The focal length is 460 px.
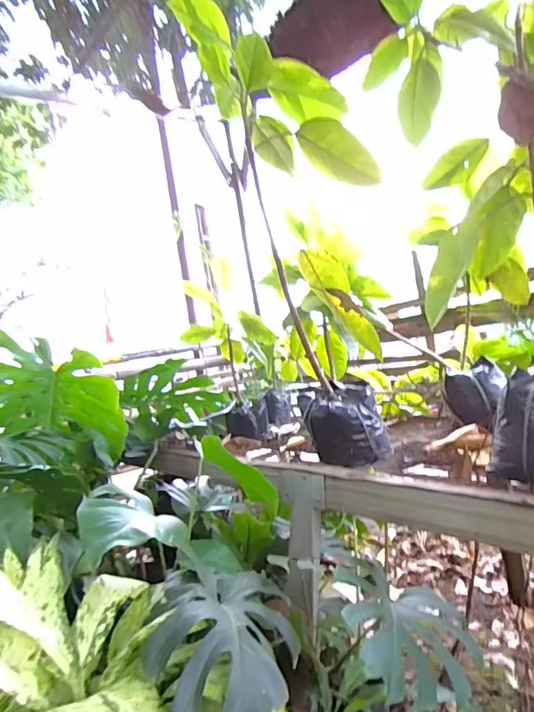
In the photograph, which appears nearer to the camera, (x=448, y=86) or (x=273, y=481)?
(x=273, y=481)

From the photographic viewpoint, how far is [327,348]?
1.88 m

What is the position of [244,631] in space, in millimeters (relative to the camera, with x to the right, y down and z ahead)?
(-35, 429, 688)

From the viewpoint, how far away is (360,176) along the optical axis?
853mm

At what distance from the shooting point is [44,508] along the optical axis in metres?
1.07

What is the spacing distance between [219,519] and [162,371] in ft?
2.46

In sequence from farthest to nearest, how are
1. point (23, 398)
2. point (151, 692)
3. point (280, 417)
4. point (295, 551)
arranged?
point (280, 417)
point (23, 398)
point (295, 551)
point (151, 692)

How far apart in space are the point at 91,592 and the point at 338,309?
0.70m

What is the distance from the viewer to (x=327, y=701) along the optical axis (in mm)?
797

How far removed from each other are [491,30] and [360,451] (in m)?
0.85

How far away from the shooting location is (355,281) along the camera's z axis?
169.8 centimetres

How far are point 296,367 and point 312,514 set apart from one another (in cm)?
126.0

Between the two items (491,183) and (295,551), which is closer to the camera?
(491,183)

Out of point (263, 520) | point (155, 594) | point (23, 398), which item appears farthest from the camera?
point (23, 398)

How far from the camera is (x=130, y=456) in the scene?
63.34 inches

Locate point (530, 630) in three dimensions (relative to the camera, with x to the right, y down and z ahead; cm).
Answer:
(79.1, 82.5, 132.1)

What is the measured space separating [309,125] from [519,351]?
114.9 centimetres

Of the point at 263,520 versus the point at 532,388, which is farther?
the point at 263,520

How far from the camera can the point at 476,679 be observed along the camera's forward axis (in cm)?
124.9

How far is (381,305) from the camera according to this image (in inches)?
66.31

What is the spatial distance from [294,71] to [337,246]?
2.981 feet

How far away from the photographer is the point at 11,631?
648 millimetres

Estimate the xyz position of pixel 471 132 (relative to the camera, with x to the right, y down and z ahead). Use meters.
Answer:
(0.615, -0.668, 1.402)
